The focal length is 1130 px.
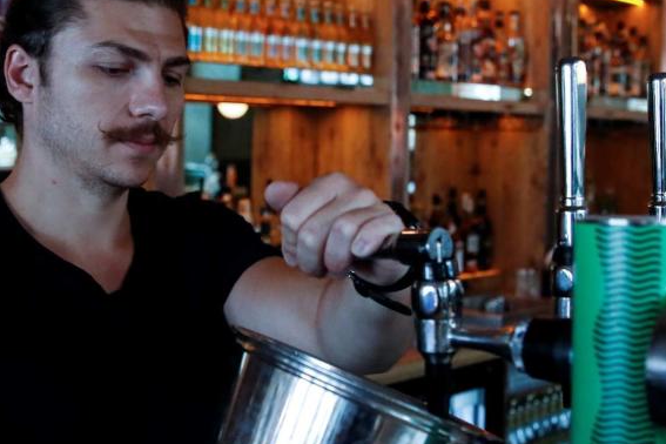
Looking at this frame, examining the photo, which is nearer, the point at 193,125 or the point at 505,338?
the point at 505,338

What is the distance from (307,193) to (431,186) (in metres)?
3.24

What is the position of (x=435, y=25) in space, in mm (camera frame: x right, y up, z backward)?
(321, 623, -3654)

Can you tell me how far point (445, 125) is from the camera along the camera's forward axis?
406cm

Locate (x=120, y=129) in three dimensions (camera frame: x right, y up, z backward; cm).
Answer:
(-25, 11, -131)

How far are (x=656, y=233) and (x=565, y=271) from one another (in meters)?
0.13

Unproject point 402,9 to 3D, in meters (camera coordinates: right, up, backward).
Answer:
(0.19, 0.59, -3.20)

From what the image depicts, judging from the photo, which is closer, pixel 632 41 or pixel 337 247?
pixel 337 247

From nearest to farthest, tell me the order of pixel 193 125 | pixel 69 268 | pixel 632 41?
pixel 69 268 → pixel 193 125 → pixel 632 41

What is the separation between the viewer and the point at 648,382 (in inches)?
21.5

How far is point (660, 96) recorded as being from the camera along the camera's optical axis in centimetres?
81

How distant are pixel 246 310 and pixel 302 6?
188cm

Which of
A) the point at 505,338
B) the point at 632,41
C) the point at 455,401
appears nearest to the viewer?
the point at 505,338

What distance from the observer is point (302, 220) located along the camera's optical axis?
872 mm

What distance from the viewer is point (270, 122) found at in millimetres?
3401

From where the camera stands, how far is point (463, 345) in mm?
668

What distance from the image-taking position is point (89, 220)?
1.34m

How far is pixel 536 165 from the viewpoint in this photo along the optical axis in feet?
12.8

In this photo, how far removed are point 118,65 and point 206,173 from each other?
215 centimetres

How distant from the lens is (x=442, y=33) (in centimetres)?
371

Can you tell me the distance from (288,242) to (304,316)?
0.44 metres

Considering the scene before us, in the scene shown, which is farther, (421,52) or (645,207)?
(645,207)

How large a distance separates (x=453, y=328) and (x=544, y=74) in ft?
10.8
